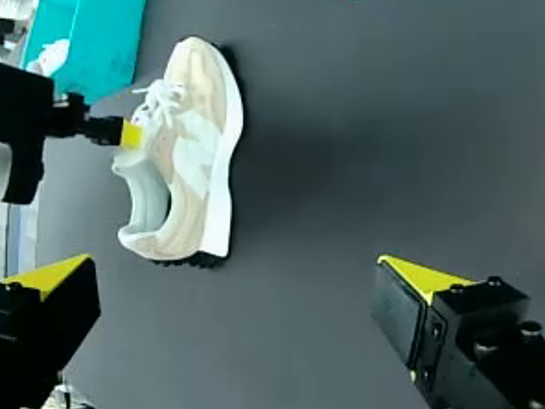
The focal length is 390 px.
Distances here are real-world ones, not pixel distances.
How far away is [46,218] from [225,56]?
0.694 m

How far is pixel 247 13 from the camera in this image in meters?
0.468

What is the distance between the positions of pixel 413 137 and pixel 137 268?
458 millimetres

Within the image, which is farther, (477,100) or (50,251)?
(50,251)

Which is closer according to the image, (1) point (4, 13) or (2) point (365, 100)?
(2) point (365, 100)

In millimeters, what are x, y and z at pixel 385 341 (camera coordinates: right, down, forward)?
(105, 131, 336)

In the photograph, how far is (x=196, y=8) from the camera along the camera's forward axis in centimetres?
54.0

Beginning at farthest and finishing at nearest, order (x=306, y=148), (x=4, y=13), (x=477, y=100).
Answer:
(x=4, y=13) > (x=306, y=148) > (x=477, y=100)

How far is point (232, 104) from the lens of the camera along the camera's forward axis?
446mm

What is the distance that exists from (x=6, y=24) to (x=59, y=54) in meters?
3.027

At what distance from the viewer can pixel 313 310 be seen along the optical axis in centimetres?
38.7

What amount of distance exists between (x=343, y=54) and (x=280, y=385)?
36.7cm

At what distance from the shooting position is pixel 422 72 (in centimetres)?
32.3

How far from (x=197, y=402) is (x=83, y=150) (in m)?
0.562

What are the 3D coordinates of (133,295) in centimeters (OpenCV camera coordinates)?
(-22.0, 15.6, 59.3)

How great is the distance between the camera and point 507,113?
275 millimetres

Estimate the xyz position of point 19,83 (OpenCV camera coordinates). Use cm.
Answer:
(-20.5, -8.9, 25.3)

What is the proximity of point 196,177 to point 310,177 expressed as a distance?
0.415 ft

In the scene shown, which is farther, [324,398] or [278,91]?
[278,91]

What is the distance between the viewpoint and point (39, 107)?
0.881 feet

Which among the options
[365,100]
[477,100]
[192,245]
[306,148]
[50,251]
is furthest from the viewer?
[50,251]

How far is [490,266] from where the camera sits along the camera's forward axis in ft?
0.929

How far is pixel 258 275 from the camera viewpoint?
1.427 feet
